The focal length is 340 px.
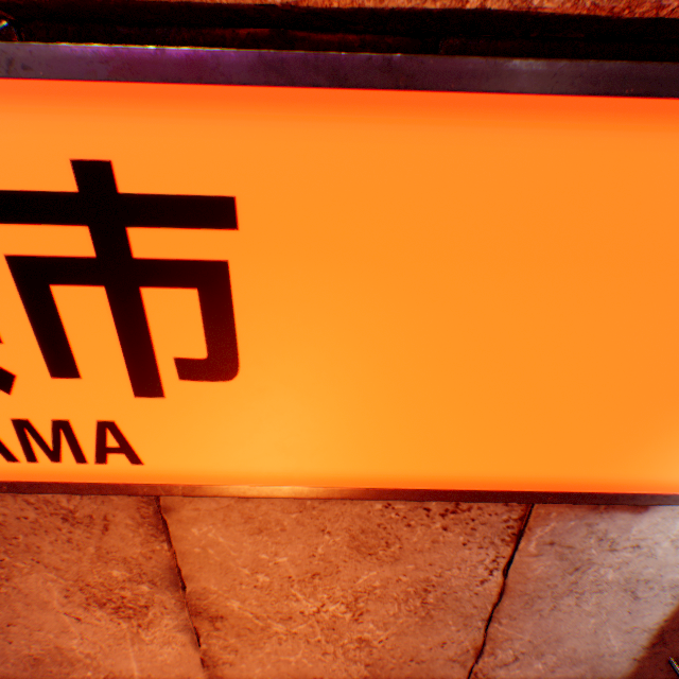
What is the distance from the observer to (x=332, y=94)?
0.94m

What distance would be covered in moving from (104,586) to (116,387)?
1.70 m

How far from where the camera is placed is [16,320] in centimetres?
122

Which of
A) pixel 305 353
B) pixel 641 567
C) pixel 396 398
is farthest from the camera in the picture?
pixel 641 567

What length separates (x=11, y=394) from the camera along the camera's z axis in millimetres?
1355

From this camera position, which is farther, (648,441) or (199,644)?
(199,644)

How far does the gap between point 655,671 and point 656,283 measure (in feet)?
10.9

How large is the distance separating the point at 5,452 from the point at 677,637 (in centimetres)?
429

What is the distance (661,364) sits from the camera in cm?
129

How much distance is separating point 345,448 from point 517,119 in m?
1.30

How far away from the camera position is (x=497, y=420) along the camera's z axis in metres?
1.41

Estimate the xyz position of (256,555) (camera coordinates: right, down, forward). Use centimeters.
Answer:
(-50, 128, 202)

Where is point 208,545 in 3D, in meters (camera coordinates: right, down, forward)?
(-0.76, 1.20, 1.98)

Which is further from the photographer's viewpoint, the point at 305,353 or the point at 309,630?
the point at 309,630

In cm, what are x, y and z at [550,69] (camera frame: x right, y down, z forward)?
(57, -73, 91)

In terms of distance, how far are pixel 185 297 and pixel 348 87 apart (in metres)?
0.82

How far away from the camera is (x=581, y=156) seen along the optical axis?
1.00 metres

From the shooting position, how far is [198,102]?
37.3 inches

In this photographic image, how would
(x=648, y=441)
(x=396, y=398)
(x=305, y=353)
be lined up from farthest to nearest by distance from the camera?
(x=648, y=441) > (x=396, y=398) > (x=305, y=353)

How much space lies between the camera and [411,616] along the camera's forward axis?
227cm

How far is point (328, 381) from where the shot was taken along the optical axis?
1.33m

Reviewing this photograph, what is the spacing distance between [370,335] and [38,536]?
2.27 m

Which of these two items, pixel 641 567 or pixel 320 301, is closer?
pixel 320 301
